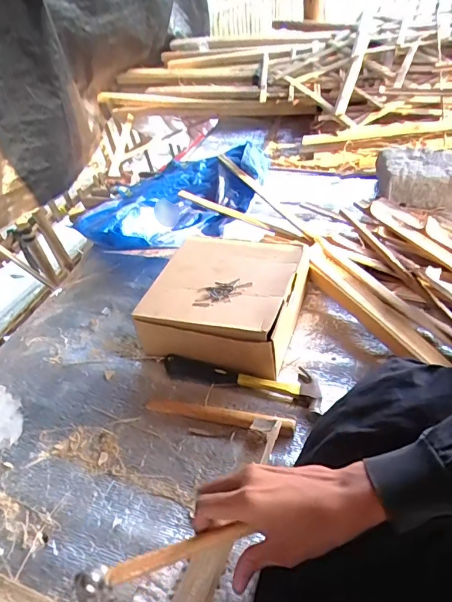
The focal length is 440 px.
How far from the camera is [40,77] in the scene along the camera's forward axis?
132.0 centimetres

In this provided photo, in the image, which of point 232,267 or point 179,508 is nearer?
point 179,508

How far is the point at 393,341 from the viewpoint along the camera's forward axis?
2.410 ft

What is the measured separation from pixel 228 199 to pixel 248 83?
0.732 m

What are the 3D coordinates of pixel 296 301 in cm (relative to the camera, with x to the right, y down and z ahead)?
(13.6, 0.1, 85.4)

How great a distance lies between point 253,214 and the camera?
1175 mm

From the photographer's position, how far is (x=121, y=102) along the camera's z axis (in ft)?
5.922

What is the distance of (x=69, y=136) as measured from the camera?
1455 millimetres

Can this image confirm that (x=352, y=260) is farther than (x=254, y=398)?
Yes

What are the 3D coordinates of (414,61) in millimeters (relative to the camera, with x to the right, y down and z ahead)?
(569, -723, 1329)

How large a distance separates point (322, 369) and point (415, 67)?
1.087m

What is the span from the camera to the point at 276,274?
0.787m

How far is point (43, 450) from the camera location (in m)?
0.694

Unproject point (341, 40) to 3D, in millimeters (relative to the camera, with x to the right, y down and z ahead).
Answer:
(385, -865, 1465)

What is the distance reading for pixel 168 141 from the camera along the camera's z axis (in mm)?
2332

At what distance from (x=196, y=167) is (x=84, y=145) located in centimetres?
50.2

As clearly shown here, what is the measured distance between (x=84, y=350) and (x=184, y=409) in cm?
26.1

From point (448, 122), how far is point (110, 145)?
4.624 ft

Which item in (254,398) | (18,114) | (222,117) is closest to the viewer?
(254,398)

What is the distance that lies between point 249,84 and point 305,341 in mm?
1126

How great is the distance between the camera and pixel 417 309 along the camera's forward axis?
2.518 ft

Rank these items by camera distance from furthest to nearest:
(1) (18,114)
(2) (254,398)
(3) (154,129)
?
(3) (154,129) → (1) (18,114) → (2) (254,398)

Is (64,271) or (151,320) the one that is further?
(64,271)
